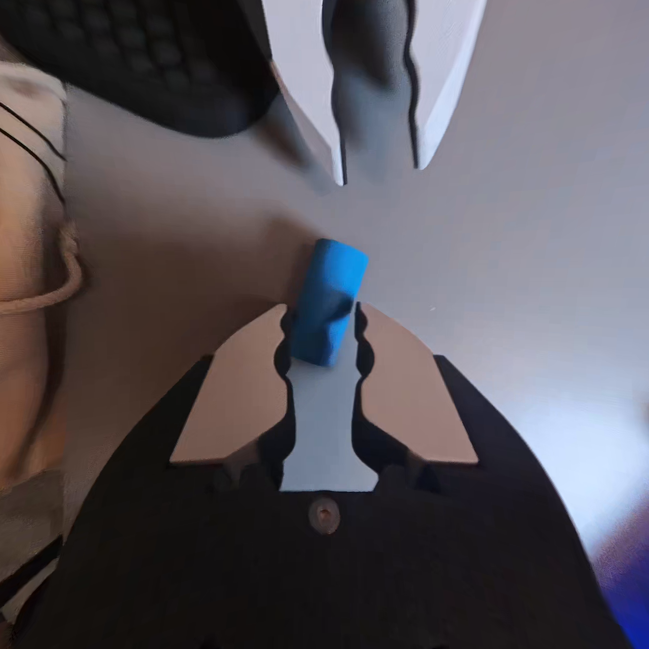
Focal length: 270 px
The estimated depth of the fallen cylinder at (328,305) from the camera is 5.2 in.
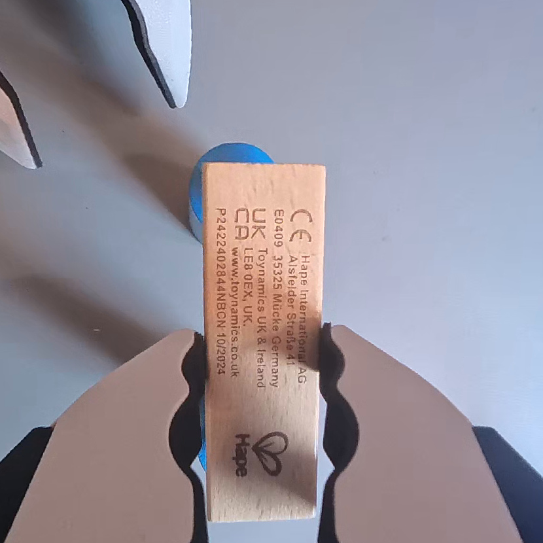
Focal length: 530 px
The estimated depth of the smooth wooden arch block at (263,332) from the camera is 5.1 in.
